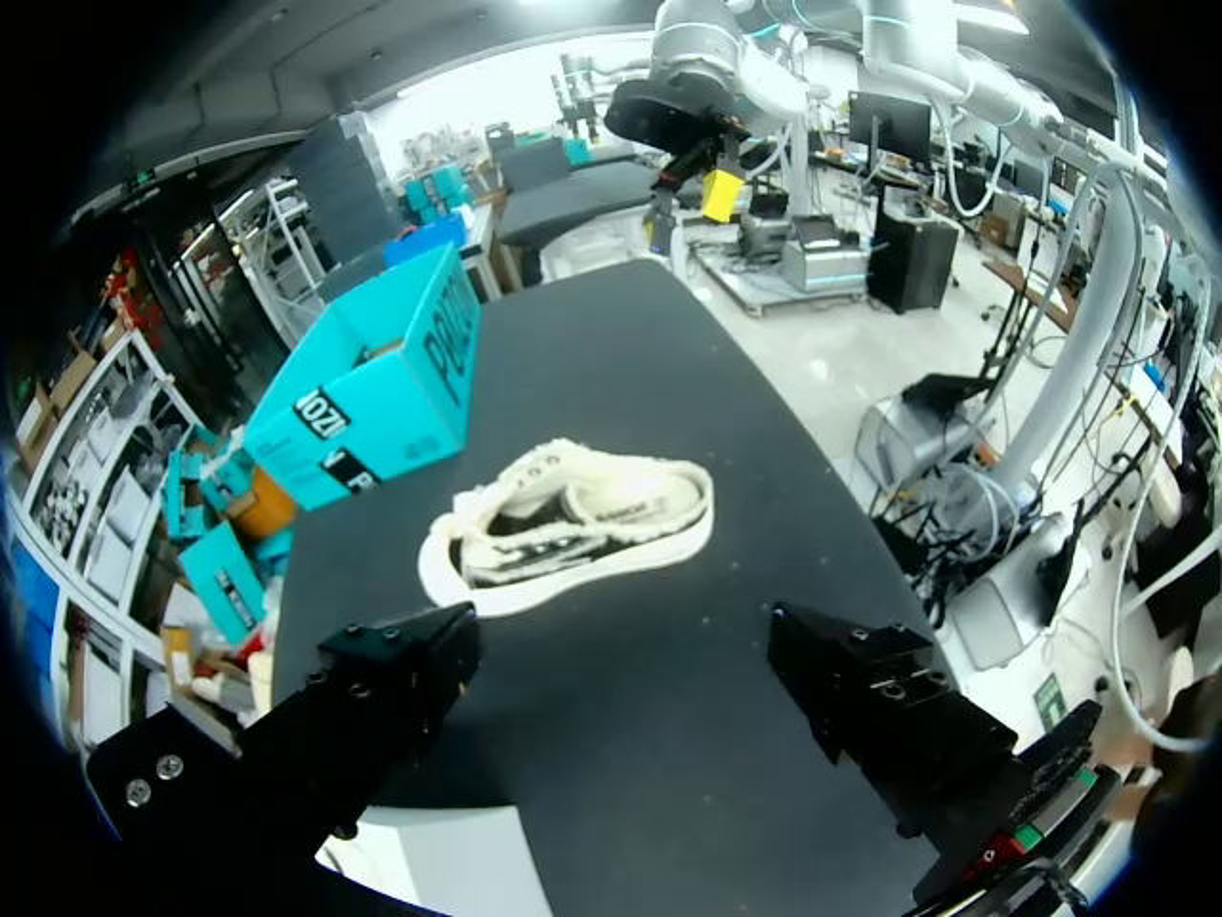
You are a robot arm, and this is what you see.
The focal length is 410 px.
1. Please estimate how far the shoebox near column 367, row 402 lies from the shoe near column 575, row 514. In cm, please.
It comes to 27.0 cm.
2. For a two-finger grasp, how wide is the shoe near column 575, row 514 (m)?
0.113 m wide.
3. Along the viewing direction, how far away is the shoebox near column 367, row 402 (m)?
0.369 m from the camera.
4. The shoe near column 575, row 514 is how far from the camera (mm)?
Roughly 305 mm.
